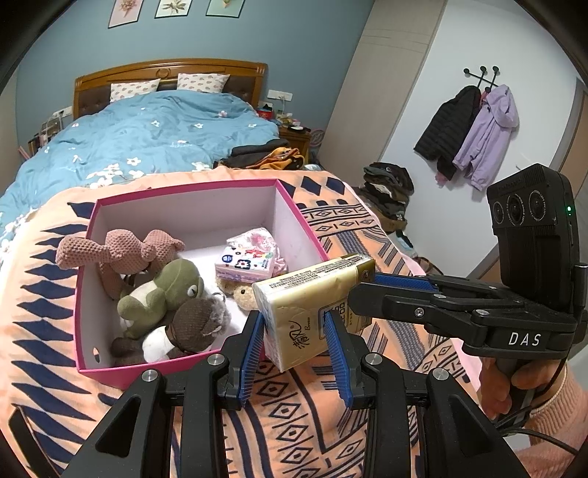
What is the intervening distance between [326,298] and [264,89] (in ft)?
7.397

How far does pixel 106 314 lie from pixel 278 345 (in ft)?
0.852

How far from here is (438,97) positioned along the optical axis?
1.048m

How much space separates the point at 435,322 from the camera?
0.092m

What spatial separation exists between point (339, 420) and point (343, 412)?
1.4 centimetres

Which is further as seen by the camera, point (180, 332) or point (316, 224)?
point (316, 224)

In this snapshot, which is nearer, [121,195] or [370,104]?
[121,195]

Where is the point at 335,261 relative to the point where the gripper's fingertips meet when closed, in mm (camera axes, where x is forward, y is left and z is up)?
(4, -24, 33)

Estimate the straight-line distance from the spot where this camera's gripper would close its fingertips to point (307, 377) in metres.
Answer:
0.188

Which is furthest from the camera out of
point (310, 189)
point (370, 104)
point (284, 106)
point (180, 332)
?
point (284, 106)

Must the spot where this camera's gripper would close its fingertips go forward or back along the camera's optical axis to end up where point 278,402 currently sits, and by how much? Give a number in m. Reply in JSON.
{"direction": "forward", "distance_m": 0.112}

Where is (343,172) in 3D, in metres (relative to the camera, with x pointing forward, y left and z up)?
(2.119, -0.479, 0.865)

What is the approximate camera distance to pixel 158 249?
10.59 inches

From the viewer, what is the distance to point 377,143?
167.8cm

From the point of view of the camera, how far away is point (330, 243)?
45.1cm

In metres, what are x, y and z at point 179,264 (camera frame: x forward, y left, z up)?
(0.256, 0.144, -0.006)

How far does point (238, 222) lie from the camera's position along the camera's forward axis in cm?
39.0

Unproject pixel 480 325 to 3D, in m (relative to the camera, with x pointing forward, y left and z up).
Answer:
(0.070, -0.078, -0.028)

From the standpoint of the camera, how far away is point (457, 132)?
0.940 m

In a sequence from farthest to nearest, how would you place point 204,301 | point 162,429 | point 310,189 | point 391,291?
point 310,189, point 204,301, point 391,291, point 162,429

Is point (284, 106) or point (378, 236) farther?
point (284, 106)

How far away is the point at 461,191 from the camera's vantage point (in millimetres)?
1123

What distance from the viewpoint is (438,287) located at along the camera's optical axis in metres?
0.141

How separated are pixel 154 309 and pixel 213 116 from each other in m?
1.502

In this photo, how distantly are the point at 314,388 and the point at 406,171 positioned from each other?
1548mm

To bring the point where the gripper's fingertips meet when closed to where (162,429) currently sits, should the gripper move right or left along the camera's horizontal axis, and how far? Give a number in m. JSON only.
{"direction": "left", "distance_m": 0.043}

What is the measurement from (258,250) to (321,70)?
7.576 feet
